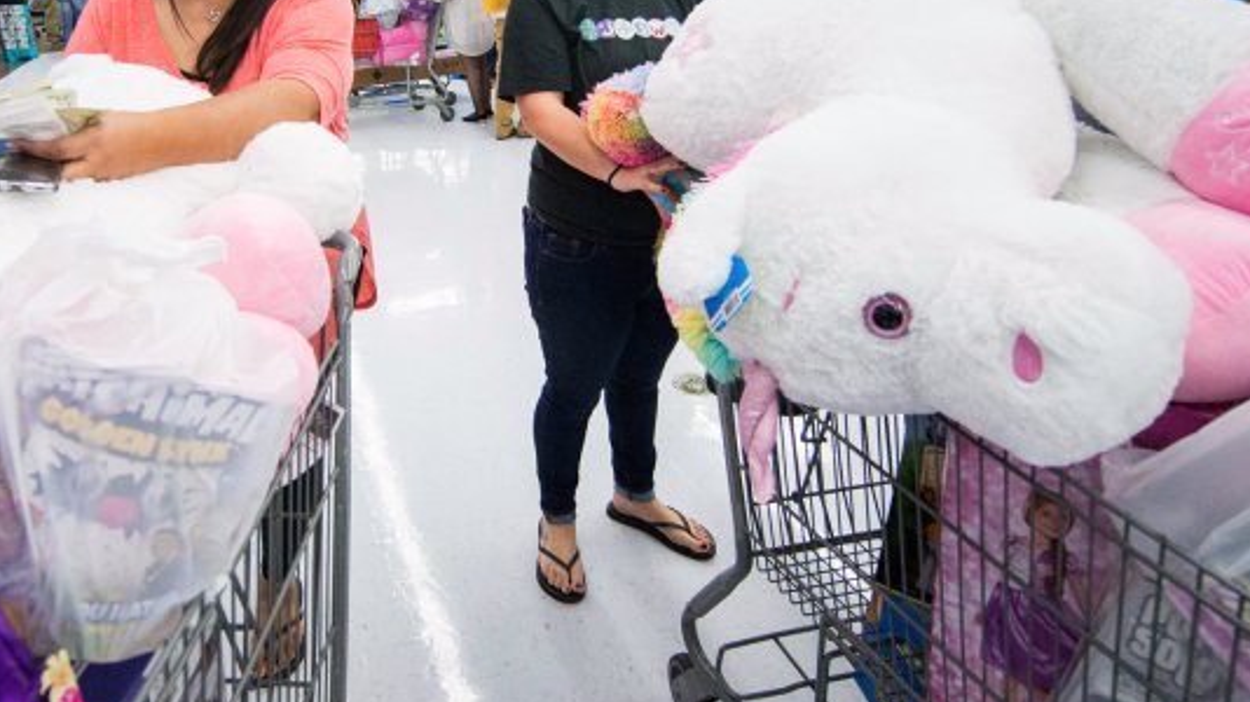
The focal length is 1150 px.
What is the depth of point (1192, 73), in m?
1.224
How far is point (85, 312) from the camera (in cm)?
99.1
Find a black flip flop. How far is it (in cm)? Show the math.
Location: (663, 530)
Edge pixels: (605, 508), (715, 548)
Apparent span = √((715 − 605)² + (548 − 508)²) = 117 px
Actual span ≈ 25.3 cm
Distance = focal length × actual span ÷ apparent span = 1150 × 25.3 ÷ 117 = 248.7 cm
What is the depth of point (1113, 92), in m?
1.291
